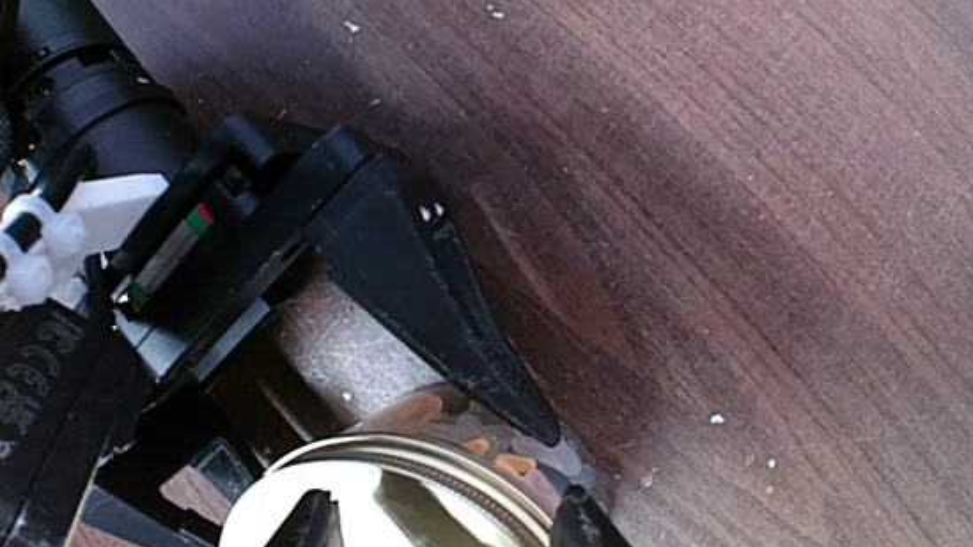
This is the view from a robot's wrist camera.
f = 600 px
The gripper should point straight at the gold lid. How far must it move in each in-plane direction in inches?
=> right: 0.0, then down: 0.5
